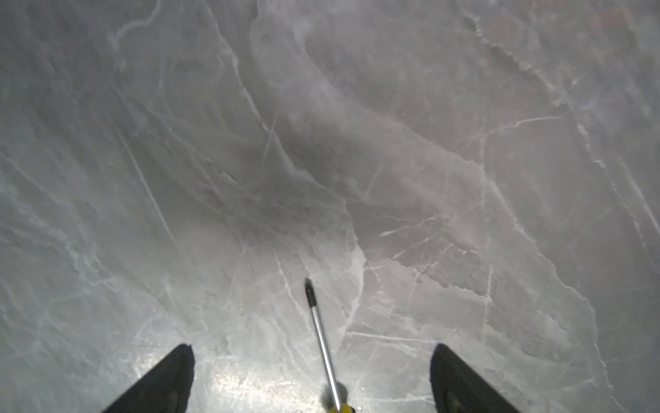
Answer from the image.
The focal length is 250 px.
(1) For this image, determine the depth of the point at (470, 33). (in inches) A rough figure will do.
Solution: 7 in from the camera.
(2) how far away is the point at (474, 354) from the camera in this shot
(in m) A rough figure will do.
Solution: The depth is 0.18 m.
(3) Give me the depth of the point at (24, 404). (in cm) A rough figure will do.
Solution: About 11 cm from the camera.
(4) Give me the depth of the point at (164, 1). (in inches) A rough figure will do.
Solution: About 5 in from the camera.
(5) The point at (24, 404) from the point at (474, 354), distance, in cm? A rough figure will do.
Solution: Roughly 26 cm.
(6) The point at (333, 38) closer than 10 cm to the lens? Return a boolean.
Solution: False
